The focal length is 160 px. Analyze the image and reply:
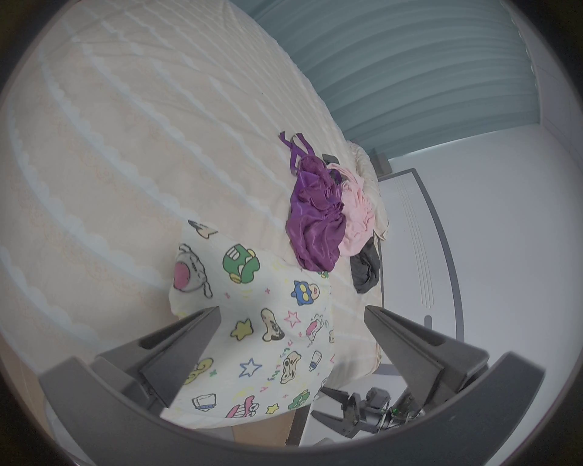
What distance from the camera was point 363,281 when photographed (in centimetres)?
50.3

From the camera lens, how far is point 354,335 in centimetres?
44.8

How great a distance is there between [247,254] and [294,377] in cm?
18.7

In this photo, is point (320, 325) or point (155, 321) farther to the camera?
point (320, 325)

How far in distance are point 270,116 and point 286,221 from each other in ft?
0.867

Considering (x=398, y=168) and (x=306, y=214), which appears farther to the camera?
(x=398, y=168)

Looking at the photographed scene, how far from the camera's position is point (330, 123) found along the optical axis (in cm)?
80.2

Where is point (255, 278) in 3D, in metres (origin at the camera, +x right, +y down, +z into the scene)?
(-0.044, 0.058, 0.191)

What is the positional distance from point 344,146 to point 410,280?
2.929ft

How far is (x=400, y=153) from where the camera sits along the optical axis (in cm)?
132.4

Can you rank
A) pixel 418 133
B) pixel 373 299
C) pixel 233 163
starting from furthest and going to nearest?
pixel 418 133 > pixel 373 299 > pixel 233 163

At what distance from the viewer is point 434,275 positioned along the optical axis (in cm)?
66.9

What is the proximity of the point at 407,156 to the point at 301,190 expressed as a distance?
1628 mm

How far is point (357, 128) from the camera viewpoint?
4.093 ft

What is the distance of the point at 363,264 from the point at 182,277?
0.541m

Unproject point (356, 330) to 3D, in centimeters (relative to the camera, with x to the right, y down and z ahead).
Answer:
(22.5, 33.6, 46.6)

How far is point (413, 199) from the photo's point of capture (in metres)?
1.000

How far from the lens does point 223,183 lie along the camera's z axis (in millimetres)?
201

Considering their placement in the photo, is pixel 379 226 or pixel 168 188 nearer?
pixel 168 188

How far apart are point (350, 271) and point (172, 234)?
1.674 ft

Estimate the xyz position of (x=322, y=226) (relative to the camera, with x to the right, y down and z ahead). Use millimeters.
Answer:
(61, -14, 307)

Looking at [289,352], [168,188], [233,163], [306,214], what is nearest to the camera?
[168,188]

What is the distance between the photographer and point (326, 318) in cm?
26.9
